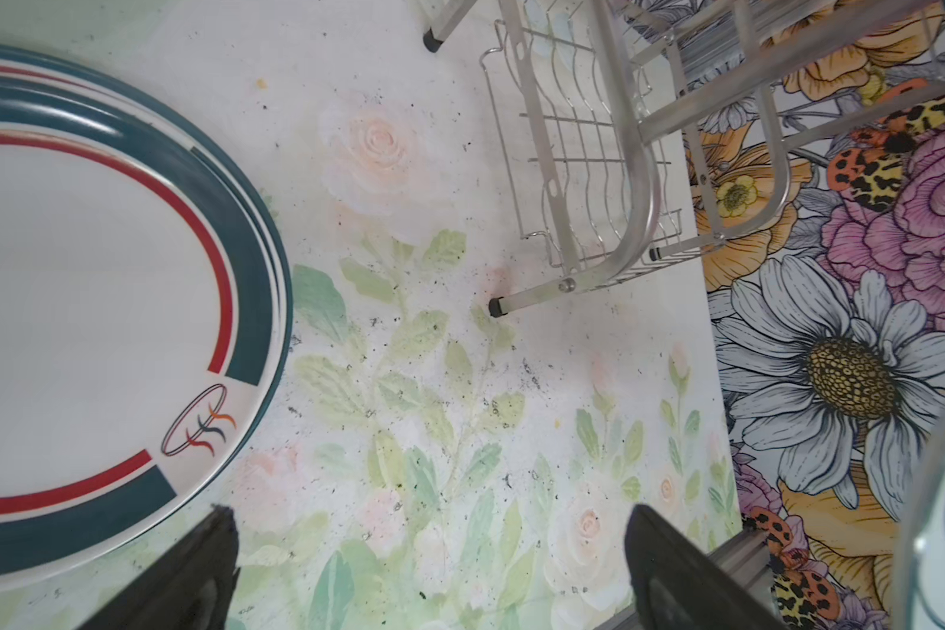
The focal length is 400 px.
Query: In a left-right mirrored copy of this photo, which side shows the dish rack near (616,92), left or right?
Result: left
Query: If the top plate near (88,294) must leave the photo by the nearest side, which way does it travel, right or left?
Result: left
